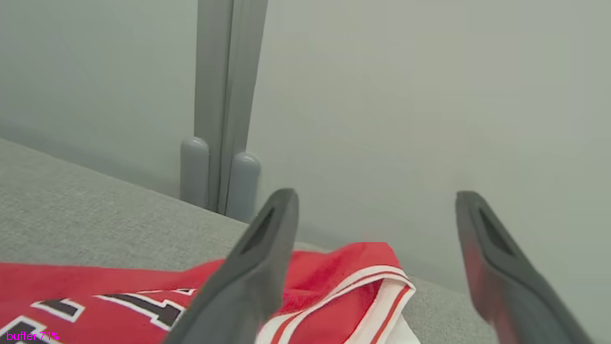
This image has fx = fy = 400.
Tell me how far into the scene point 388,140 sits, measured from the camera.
About 52.5 centimeters
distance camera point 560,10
About 39.0 centimeters
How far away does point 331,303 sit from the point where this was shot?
About 24.1 centimeters
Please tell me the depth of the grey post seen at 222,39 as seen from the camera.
About 51.1 centimeters
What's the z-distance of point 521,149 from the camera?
About 48.2 centimeters
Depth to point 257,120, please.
About 56.1 centimeters
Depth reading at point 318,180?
About 58.9 centimeters
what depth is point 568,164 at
About 47.7 centimeters
